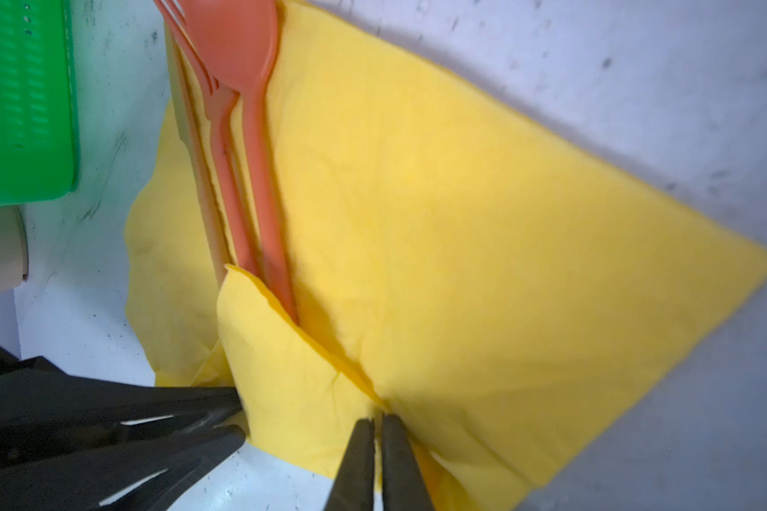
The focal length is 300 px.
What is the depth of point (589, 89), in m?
0.062
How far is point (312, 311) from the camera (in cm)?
10.7
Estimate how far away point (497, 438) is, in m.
0.076
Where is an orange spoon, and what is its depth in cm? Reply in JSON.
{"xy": [232, 28], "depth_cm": 10.3}
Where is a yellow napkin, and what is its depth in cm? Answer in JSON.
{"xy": [507, 284], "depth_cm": 7.1}
